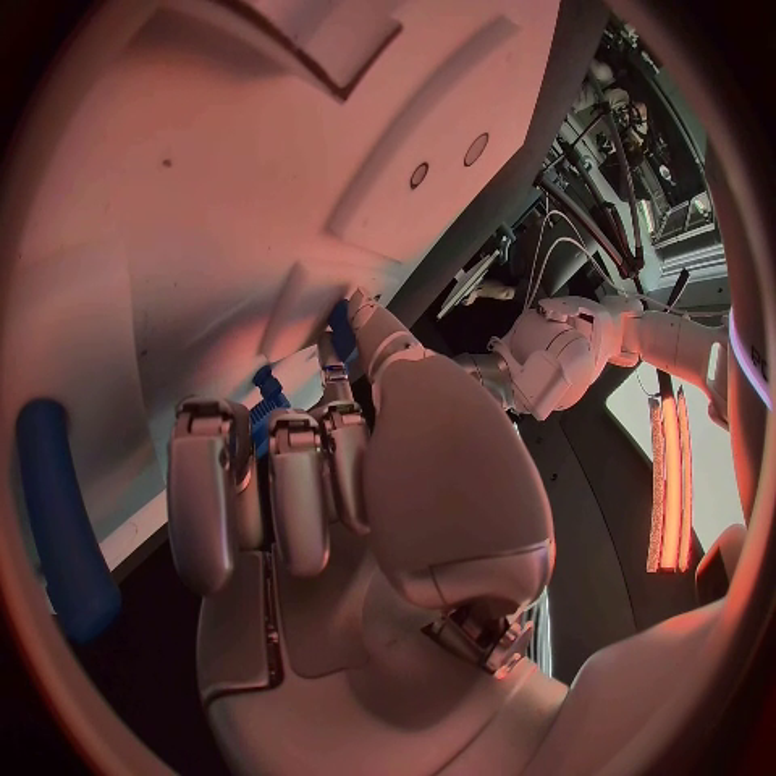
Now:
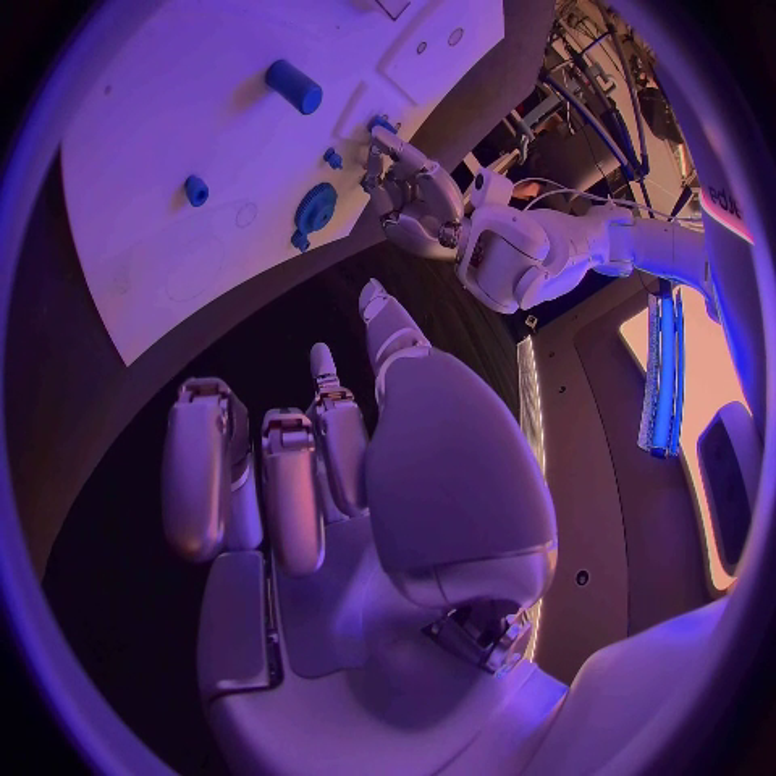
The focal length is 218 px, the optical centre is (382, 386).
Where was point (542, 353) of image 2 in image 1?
[529, 439]
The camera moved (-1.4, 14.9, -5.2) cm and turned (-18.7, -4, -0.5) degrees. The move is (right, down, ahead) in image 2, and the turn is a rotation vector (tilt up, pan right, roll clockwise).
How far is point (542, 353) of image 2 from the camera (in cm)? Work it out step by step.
In image 1: (529, 439)
Lens distortion: too large to triangulate
Estimated depth: about 233.8 cm
